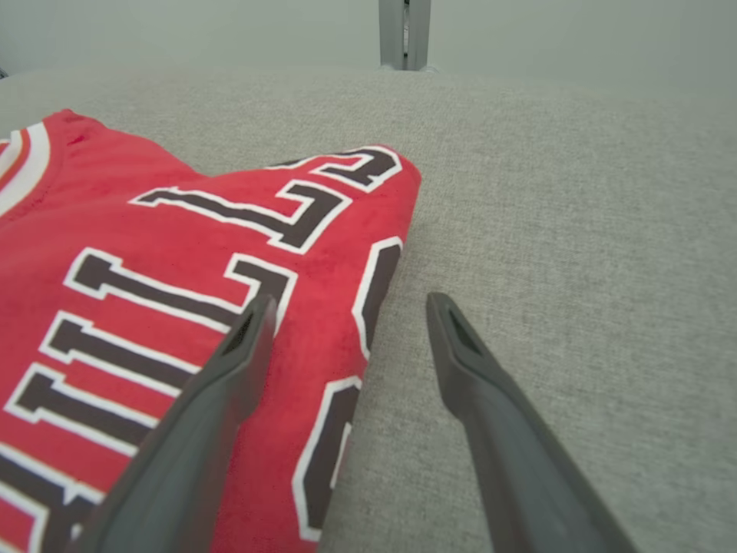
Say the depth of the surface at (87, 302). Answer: 10 centimetres
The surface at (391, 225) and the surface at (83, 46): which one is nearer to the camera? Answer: the surface at (391, 225)
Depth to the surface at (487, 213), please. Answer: 18 centimetres
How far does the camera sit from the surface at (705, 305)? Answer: 14 centimetres
